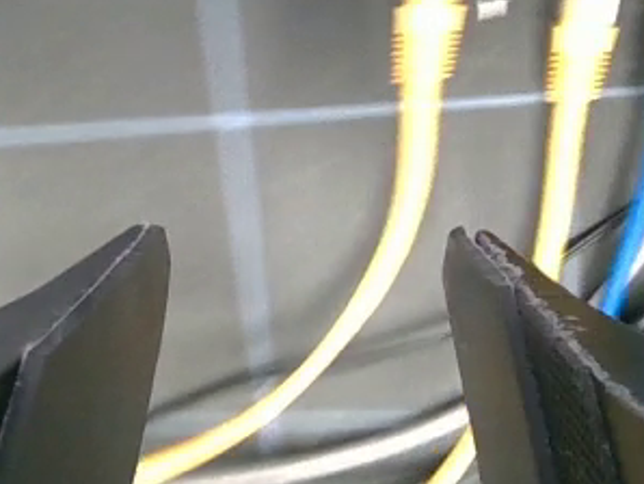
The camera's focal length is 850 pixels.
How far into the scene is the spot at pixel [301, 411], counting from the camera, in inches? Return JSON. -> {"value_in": 12.0}
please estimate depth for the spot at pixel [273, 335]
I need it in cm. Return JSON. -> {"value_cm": 29.5}
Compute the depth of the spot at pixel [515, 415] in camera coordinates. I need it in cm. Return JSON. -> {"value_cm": 10.6}
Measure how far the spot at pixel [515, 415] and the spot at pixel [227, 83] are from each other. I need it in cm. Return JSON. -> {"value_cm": 18.3}
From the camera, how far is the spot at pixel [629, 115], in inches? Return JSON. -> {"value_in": 10.0}
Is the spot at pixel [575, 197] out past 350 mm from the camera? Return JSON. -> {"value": false}
